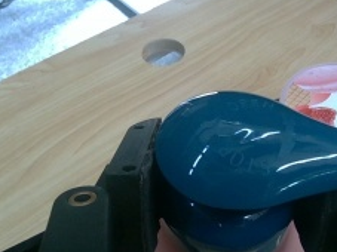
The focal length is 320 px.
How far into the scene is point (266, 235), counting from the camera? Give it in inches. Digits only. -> 3
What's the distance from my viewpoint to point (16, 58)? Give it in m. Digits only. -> 1.37
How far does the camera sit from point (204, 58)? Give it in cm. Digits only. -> 36
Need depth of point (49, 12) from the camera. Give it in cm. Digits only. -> 158
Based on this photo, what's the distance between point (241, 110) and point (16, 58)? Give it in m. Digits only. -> 1.46
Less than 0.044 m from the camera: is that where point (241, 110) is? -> No.
